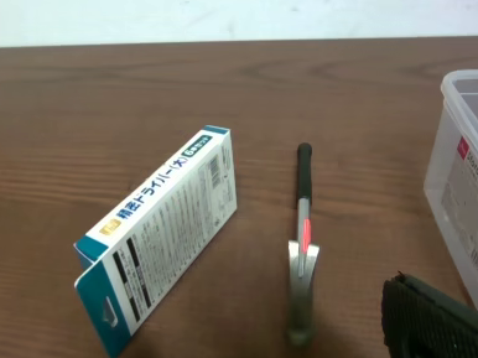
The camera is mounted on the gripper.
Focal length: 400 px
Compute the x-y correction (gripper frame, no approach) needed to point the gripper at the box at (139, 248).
left by 2.4 centimetres and down by 7.7 centimetres
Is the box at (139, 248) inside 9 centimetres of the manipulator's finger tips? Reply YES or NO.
NO
